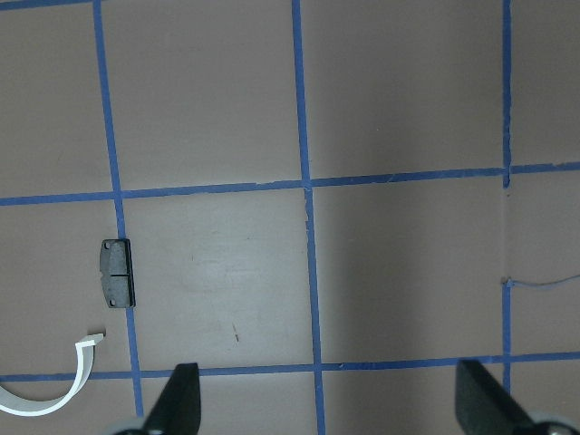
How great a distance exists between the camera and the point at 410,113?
50.3 centimetres

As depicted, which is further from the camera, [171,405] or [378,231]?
[378,231]

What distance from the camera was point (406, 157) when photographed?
0.509 m

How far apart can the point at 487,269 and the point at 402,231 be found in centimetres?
11.6

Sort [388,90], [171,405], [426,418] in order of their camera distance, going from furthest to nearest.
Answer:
1. [426,418]
2. [388,90]
3. [171,405]

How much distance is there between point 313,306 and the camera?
535 millimetres

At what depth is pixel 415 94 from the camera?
50.0cm

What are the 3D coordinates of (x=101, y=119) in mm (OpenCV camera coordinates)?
(-238, -120, 517)

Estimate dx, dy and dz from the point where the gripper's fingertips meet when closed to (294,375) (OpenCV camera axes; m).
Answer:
(-0.012, 0.149, 0.386)

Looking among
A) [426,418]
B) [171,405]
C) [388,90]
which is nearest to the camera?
[171,405]

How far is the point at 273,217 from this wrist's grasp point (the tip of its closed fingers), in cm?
37.0

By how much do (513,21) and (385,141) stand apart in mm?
200

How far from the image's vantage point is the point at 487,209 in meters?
0.514

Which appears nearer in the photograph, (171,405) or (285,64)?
(171,405)

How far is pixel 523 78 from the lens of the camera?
494 mm

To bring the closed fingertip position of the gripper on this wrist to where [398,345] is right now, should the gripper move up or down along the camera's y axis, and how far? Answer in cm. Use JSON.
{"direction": "down", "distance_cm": 10.7}

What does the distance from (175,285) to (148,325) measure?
0.066 meters

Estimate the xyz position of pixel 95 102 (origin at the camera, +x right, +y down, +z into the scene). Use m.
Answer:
(-0.244, -0.140, 0.514)

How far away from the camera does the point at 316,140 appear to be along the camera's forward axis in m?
0.510

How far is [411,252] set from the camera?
1.715ft

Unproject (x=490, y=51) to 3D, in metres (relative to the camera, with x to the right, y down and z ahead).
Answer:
(0.231, -0.194, 0.491)

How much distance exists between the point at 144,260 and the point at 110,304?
0.072 m

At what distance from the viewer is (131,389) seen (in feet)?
1.835

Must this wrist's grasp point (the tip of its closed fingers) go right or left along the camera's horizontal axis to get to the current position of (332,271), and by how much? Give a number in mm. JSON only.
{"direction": "right", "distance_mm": 36}

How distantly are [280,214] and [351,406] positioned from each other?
269 millimetres

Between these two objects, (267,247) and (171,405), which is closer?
(171,405)

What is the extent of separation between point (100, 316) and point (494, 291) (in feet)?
1.660
